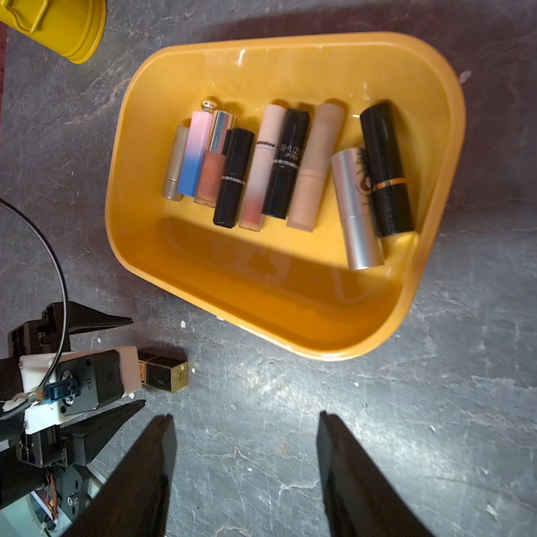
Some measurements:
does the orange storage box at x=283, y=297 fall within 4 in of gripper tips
no
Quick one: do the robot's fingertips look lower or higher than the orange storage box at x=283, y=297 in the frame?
lower
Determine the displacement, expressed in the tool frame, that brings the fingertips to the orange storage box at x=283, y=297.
right by 1.2 in; down by 1.8 in; forward by 5.7 in
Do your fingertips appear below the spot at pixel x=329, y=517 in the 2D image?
no
